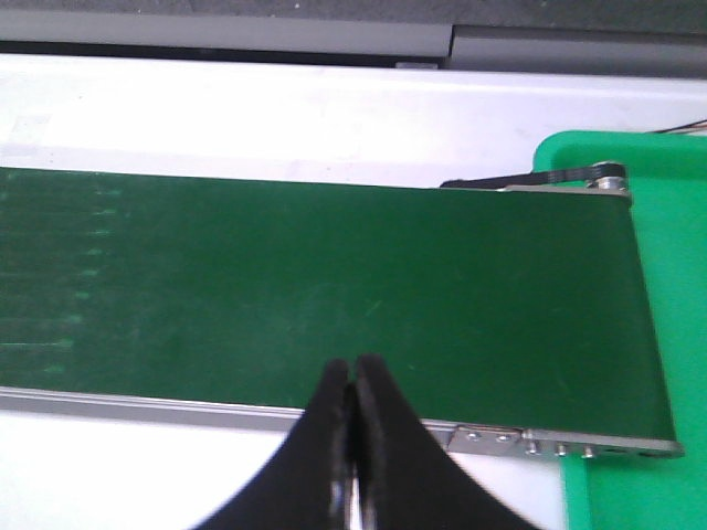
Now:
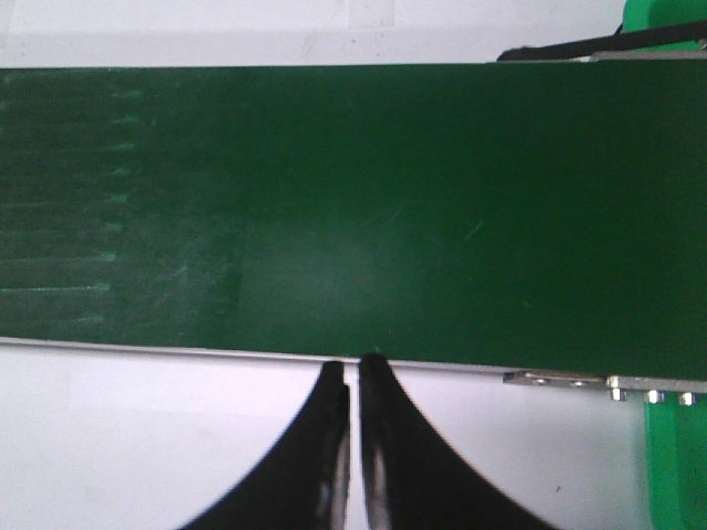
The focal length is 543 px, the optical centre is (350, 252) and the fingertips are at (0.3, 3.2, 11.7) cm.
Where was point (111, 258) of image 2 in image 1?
[76, 320]
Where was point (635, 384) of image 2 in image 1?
[544, 437]
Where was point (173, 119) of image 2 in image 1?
[144, 214]
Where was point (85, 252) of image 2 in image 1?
[55, 315]
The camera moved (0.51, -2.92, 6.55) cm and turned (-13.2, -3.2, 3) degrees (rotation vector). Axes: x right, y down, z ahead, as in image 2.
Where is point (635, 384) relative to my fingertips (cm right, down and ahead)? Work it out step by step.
Same point in image 1: (544, 437)
Lens distortion: small
Corrected for the turn = (544, 437) rotated by (13.2, 3.2, -3) degrees = (575, 297)
Shift in y = 297 - 384 = -87 px
Pixels from centre = 297 - 252 = 45 px
Depth = (focal length · move down - pixels from centre · move ahead) / shift = (543 · (-2.92) - 45 · 6.55) / (-87) = (-1585.56 - 294.75) / (-87) = -1880.31 / (-87) = 21.6 cm
Right of the camera = (x - centre x) · depth / focal length = (635 - 350) · 21.6 / 543 = 11.3 cm
Down from the camera = (y - centre y) · depth / focal length = (384 - 252) · 21.6 / 543 = 5.3 cm
From the fingertips = (right, down, depth) - fingertips = (11.3, 5.3, 21.6) - (0.3, 3.2, 11.7) = (11.0, 2.1, 9.9) cm
Would the fingertips close on that exact spot? no
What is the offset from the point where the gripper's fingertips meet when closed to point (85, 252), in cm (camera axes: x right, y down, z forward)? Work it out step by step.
Same point in image 1: (55, 315)
Lens distortion: small
Corrected for the turn = (55, 315) rotated by (13.2, 3.2, -3) degrees = (94, 204)
Shift in y = 204 - 252 = -48 px
Pixels from centre = 204 - 252 = -48 px
Depth = (focal length · move down - pixels from centre · move ahead) / shift = (543 · (-2.92) - (-48) · 6.55) / (-48) = (-1585.56 - (-314.4)) / (-48) = -1271.16 / (-48) = 26.5 cm
Right of the camera = (x - centre x) · depth / focal length = (85 - 350) · 26.5 / 543 = -12.9 cm
Down from the camera = (y - centre y) · depth / focal length = (252 - 252) · 26.5 / 543 = 0.0 cm
From the fingertips = (right, down, depth) - fingertips = (-12.9, 0.0, 26.5) - (0.3, 3.2, 11.7) = (-13.2, -3.2, 14.8) cm
Would the fingertips close on that exact spot? no
